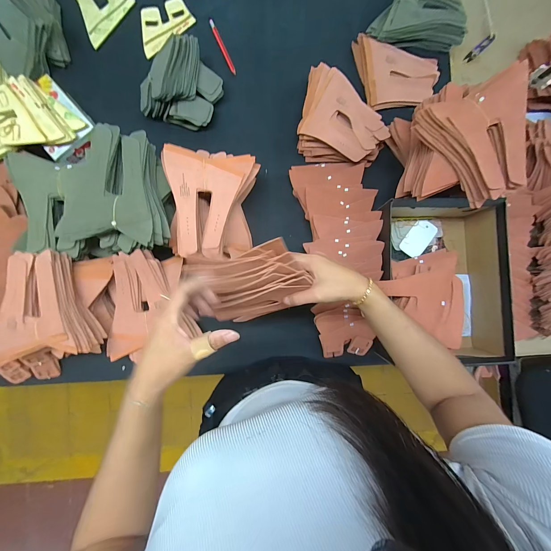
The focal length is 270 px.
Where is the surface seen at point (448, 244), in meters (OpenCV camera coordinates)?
(0.416, -0.073, 0.638)

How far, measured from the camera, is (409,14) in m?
0.617

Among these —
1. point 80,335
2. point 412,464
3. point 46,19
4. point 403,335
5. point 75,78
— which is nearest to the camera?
point 412,464

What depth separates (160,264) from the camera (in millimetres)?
565

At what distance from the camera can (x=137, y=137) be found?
47.2cm

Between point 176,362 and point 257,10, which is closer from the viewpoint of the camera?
point 176,362

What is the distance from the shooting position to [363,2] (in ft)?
2.135

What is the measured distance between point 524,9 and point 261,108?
28.58 inches

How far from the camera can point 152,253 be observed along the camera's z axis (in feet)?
1.830

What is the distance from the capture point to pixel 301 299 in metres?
0.367

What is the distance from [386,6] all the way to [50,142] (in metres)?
0.826

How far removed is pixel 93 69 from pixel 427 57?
2.685 feet

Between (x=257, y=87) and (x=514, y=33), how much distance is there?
0.695 m

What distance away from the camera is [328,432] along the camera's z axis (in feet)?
0.747

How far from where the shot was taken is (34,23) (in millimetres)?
536

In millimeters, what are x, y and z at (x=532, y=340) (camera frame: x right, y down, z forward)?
(650, 164, 671)

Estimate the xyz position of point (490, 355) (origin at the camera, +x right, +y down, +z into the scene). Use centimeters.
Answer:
(47.3, 17.5, 58.3)

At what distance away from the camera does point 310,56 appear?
64.4cm

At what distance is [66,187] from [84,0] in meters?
0.491

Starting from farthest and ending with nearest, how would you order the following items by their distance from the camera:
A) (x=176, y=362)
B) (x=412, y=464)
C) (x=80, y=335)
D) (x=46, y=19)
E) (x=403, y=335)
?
(x=46, y=19), (x=80, y=335), (x=403, y=335), (x=176, y=362), (x=412, y=464)

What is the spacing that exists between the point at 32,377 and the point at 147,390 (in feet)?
1.754

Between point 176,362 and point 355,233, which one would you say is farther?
point 355,233

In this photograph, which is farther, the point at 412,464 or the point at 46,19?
the point at 46,19
